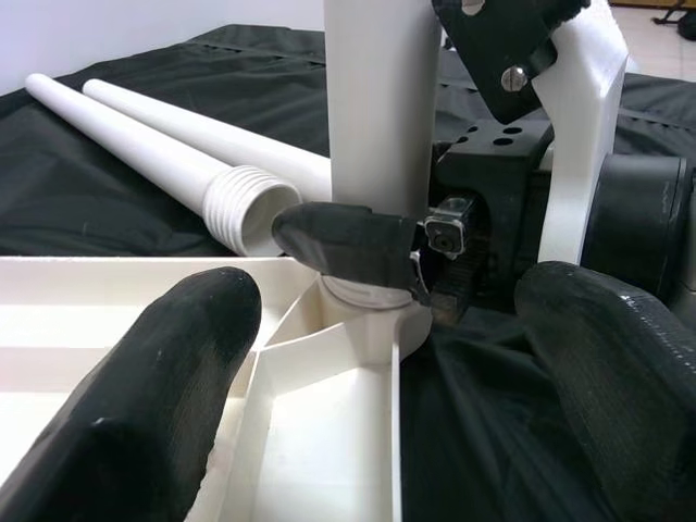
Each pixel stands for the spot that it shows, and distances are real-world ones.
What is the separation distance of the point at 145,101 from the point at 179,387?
1.261ft

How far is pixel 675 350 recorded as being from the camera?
0.197 feet

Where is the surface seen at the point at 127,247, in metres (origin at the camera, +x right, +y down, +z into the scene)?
(-0.129, -0.007, 0.251)

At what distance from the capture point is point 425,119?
0.135 metres

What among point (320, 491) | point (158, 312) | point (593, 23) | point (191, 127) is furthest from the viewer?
point (191, 127)

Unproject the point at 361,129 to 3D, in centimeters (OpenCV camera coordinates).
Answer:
(0.3, -3.9, 13.3)

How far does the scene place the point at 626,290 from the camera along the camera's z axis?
0.235 feet

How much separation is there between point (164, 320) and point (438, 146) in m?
0.107

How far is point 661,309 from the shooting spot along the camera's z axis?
0.221ft

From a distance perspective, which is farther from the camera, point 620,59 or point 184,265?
point 184,265

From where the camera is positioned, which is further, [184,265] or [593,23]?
[184,265]

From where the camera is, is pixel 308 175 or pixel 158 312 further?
pixel 308 175

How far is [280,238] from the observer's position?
0.521 feet

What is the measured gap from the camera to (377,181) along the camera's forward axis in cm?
14.0

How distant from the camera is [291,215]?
150 millimetres

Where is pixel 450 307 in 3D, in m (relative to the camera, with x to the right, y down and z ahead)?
(0.028, 0.014, 0.124)

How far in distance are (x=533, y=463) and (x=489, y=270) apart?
0.260 feet

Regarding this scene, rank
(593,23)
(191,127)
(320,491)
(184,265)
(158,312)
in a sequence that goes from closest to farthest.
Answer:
(158,312)
(593,23)
(320,491)
(184,265)
(191,127)

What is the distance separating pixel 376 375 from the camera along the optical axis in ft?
0.586

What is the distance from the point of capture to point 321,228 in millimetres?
141

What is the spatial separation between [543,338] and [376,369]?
100mm

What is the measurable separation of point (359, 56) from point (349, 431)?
0.417 ft

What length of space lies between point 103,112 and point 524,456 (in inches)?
15.26
